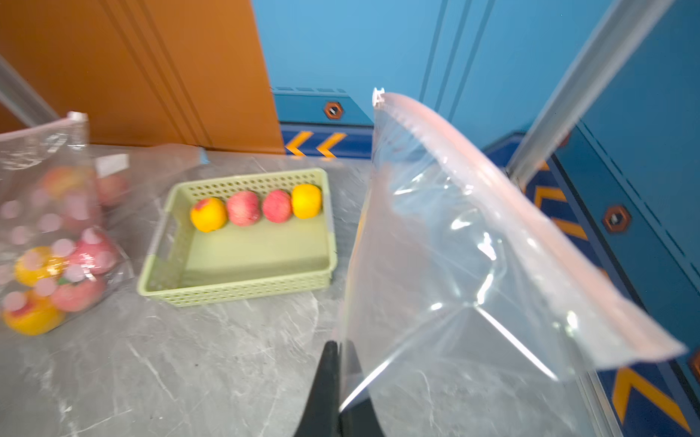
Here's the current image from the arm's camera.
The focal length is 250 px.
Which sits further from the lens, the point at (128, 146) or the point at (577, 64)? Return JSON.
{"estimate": "point at (128, 146)"}
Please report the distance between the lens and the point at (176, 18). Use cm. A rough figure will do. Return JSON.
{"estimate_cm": 44}
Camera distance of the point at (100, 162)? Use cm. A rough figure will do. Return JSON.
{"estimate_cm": 47}
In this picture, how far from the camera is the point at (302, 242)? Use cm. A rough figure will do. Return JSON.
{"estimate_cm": 50}
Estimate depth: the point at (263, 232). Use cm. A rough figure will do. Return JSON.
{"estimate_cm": 51}
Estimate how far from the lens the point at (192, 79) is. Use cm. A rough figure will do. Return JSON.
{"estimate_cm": 52}
